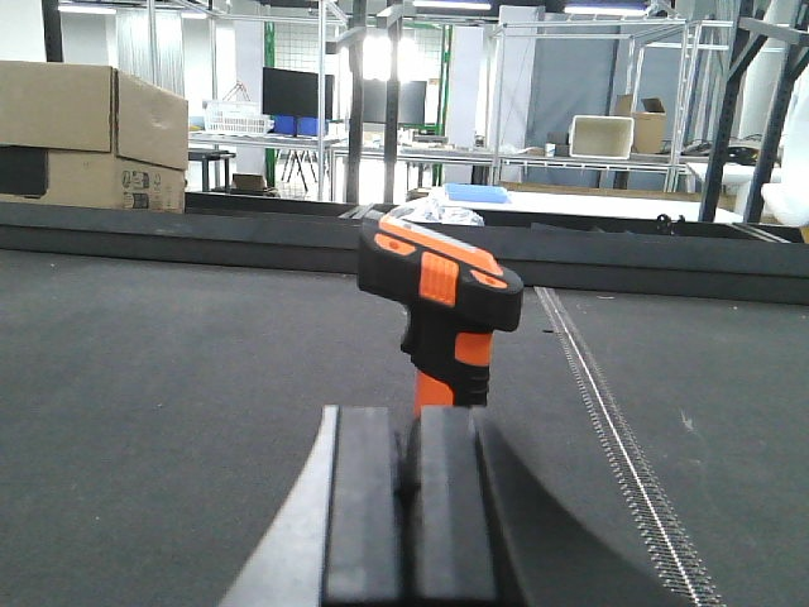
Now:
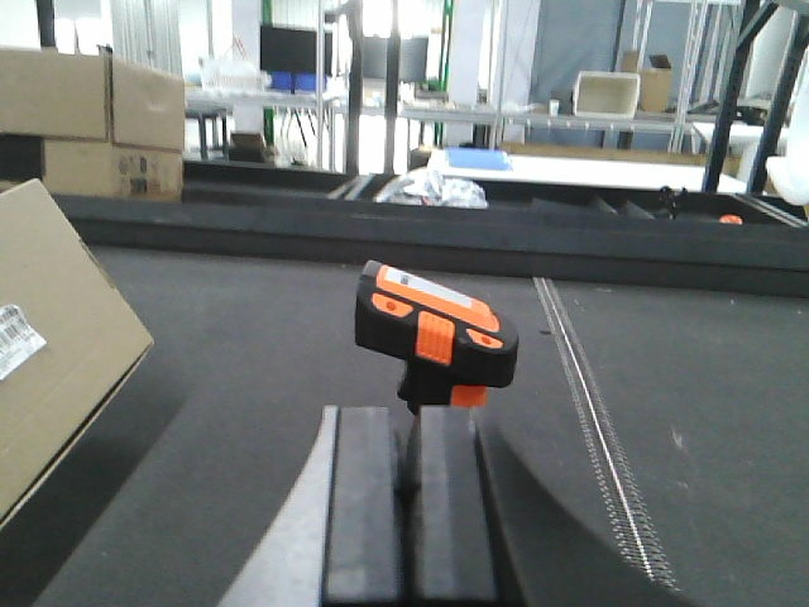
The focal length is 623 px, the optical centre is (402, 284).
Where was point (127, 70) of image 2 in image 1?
[132, 84]
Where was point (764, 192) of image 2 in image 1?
[760, 223]
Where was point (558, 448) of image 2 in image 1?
[564, 429]
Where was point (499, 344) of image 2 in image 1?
[504, 285]
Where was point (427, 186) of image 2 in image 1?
[427, 214]
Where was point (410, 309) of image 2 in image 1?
[413, 249]
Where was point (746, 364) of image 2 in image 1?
[753, 359]
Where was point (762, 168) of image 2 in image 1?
[757, 201]
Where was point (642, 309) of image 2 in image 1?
[645, 312]
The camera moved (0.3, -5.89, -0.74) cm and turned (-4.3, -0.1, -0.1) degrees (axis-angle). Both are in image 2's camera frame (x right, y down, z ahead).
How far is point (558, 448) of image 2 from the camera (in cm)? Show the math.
Same point in image 1: (564, 429)
Lens distortion: small
Corrected for the turn = (564, 429) rotated by (4.3, 0.1, 0.1) degrees = (563, 381)
Disparity in y = 381 − 448 = -67 px
Pixels from centre = 381 − 284 = 97 px
Depth = (focal length × move down − pixels from centre × move ahead) ÷ disparity = (623 × (-5.89) − 97 × (-0.74)) ÷ (-67) = (-3669.47 − (-71.78)) ÷ (-67) = -3597.69 ÷ (-67) = 53.7 cm
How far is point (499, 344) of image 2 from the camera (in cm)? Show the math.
Same point in image 1: (504, 285)
Lens distortion: small
Corrected for the turn = (504, 285) rotated by (4.3, 0.1, 0.1) degrees = (505, 238)
Disparity in y = 238 − 344 = -106 px
Pixels from centre = 238 − 284 = -46 px
Depth = (focal length × move down − pixels from centre × move ahead) ÷ disparity = (623 × (-5.89) − (-46) × (-0.74)) ÷ (-106) = (-3669.47 − 34.04) ÷ (-106) = -3703.51 ÷ (-106) = 34.9 cm
